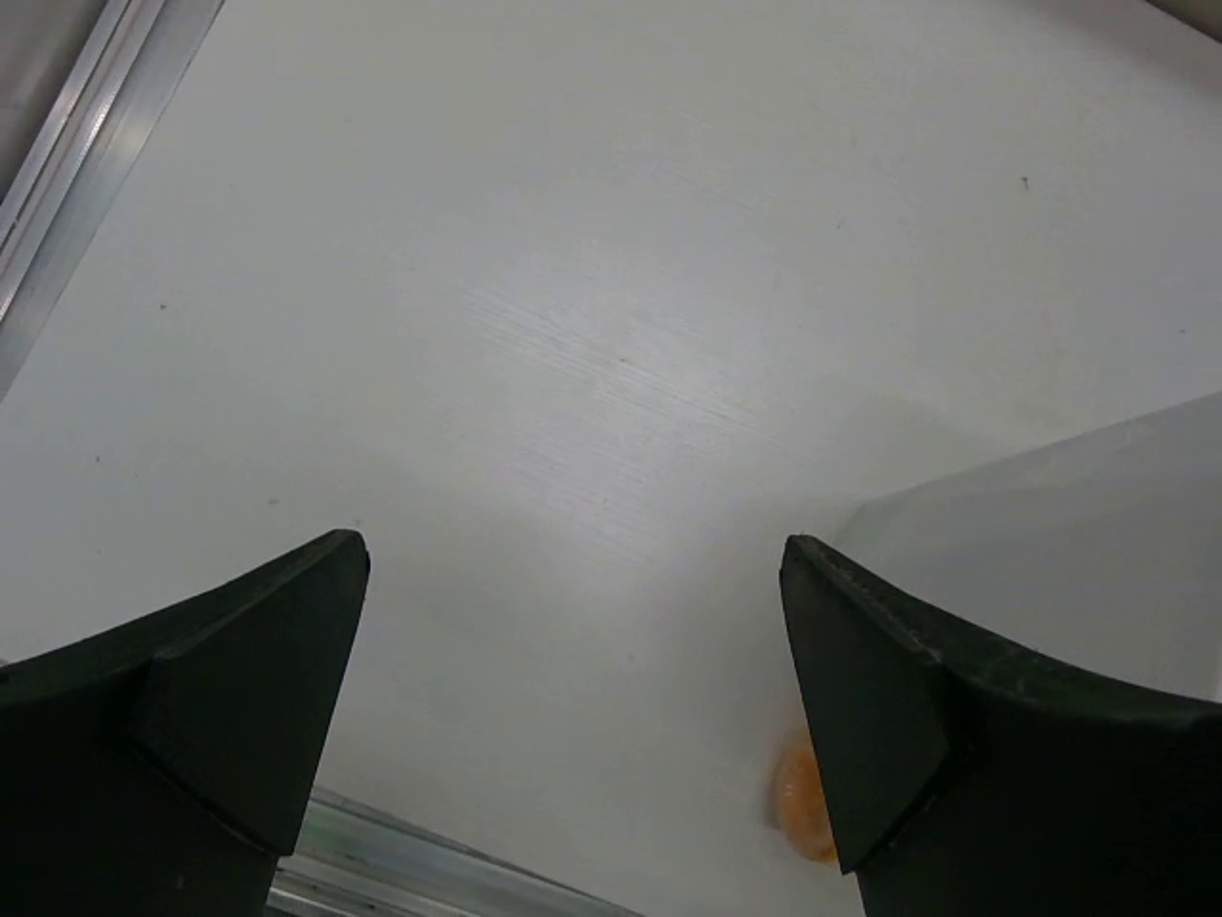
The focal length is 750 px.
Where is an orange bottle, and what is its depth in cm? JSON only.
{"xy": [802, 793], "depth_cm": 41.9}
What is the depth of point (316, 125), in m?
0.436
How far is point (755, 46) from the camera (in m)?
0.475
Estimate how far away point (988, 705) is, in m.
0.069
